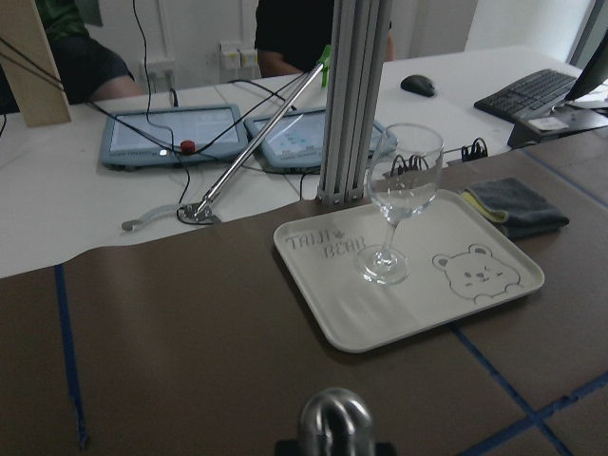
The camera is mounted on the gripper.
I need to know: is point (24, 364) over 110 centimetres from the camera? (yes/no)
=> No
Not the pixel distance, the real one: how far is point (109, 393) from point (582, 171)? Report lengths in cm. Tell me briefly.
=> Straight-line distance, point (109, 393) to point (582, 171): 81.7 centimetres.
I'd like to know which is nearer the camera: point (499, 442) or point (561, 108). Use a full sentence.
=> Of point (499, 442) and point (561, 108), nearest the camera position is point (499, 442).
